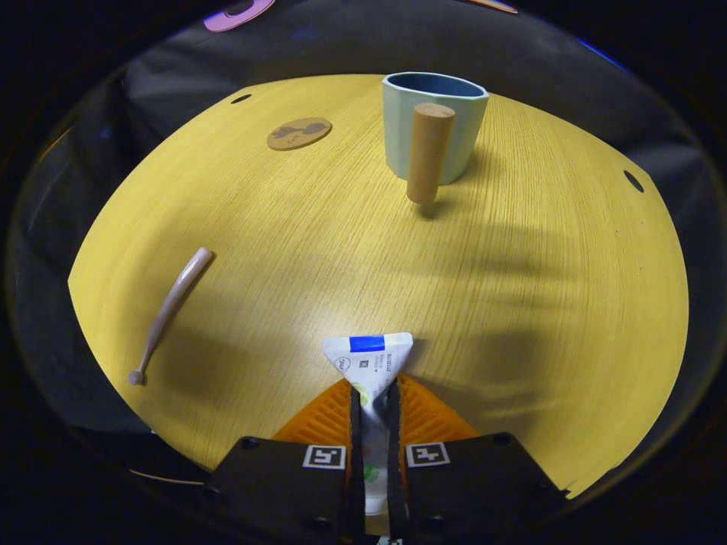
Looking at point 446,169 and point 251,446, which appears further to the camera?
point 446,169

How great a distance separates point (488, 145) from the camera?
231mm

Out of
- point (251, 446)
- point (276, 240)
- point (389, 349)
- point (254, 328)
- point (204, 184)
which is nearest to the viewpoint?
point (251, 446)

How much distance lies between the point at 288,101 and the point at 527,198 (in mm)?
436

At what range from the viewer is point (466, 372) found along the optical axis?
5.63 inches

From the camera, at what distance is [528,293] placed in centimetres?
15.9

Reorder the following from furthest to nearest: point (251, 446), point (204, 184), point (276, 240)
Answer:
point (204, 184), point (276, 240), point (251, 446)

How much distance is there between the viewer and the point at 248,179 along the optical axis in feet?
0.793

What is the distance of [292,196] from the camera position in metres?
0.219

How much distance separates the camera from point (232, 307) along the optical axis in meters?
0.181

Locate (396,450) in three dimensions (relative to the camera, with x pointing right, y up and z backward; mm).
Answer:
(11, -75, -68)

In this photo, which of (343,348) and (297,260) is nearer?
(343,348)

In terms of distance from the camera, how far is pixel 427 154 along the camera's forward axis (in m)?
0.123

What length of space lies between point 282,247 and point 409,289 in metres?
0.111

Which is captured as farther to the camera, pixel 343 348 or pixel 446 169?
pixel 446 169

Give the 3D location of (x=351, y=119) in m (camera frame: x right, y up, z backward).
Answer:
(-0.018, 0.236, -0.269)

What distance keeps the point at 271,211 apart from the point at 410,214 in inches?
5.09

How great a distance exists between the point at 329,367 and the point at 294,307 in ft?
0.185

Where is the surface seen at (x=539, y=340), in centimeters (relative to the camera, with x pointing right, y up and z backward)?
(13.3, -5.8, -14.3)

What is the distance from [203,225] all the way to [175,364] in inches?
6.63

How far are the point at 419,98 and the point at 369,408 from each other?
21.1 cm

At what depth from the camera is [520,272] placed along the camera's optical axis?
0.166 meters

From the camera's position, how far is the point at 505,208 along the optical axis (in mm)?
191
